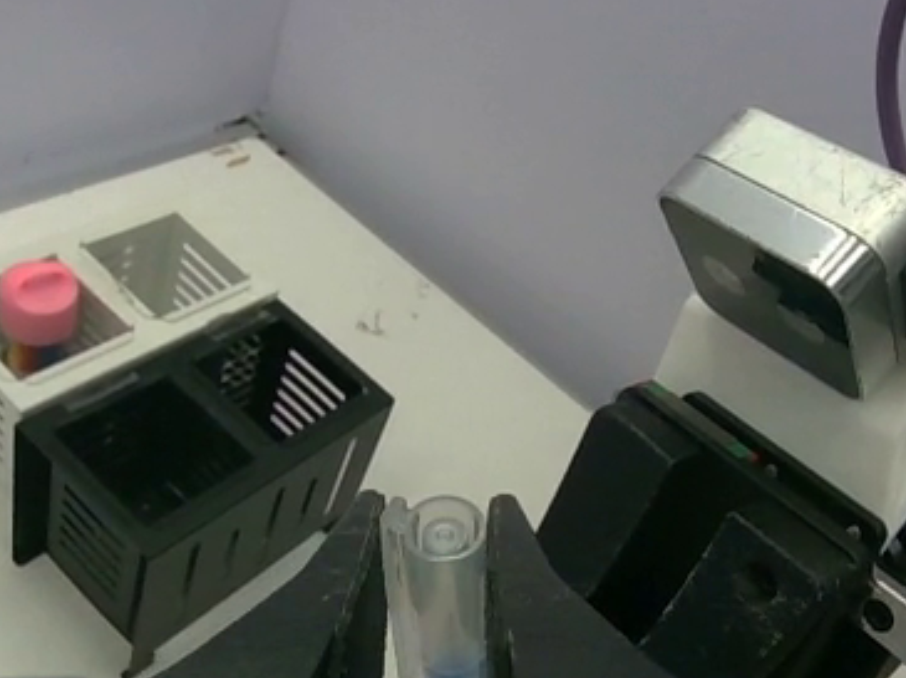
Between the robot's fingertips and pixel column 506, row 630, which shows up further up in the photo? The robot's fingertips.
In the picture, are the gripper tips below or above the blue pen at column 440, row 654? Above.
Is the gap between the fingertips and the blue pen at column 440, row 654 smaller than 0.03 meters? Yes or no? Yes.
